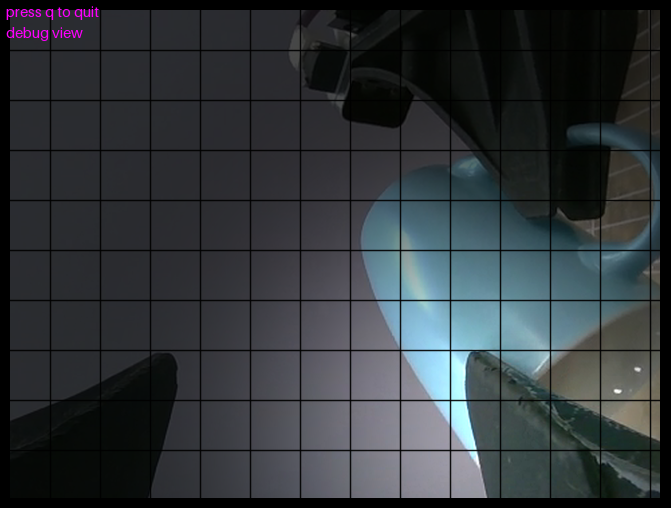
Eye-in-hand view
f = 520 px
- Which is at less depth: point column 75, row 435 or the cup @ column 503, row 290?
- Point column 75, row 435.
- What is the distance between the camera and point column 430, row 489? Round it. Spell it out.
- Sixty-nine centimetres.
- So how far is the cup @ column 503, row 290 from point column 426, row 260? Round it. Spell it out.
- Three centimetres.
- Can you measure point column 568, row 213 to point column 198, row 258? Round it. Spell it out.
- Fifty-eight centimetres.
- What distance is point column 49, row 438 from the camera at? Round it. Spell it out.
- Nine centimetres.
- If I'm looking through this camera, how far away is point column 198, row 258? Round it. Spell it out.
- Sixty-nine centimetres.
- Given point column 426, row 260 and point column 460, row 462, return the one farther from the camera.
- Point column 460, row 462.
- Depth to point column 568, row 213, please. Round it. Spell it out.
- Seventeen centimetres.
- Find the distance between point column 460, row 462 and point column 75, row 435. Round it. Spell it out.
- Seventy centimetres.
